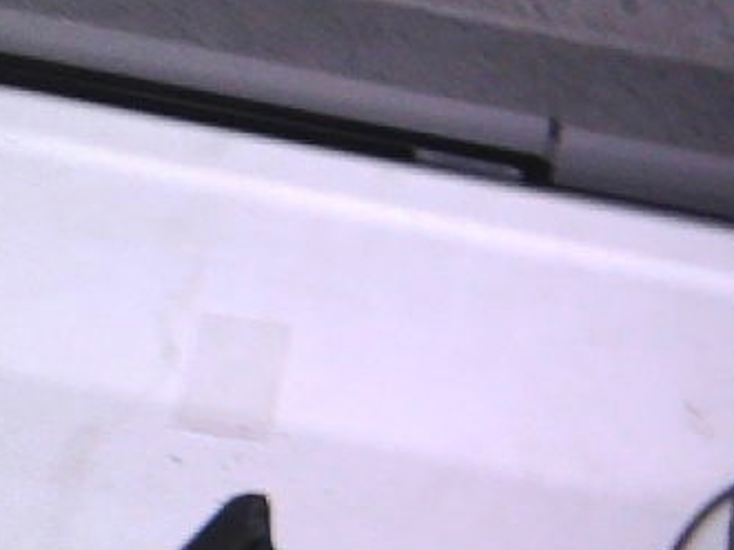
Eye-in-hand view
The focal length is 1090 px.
please estimate depth for the surface at [362, 307]
Tell me briefly. -> Around 36.9 cm.
Depth of the surface at [555, 351] from the viewer? Tell me briefly. -> I'd say 35.7 cm.
Is the separation between the surface at [575, 194] and the camera under 60 cm? Reply YES or NO. -> YES
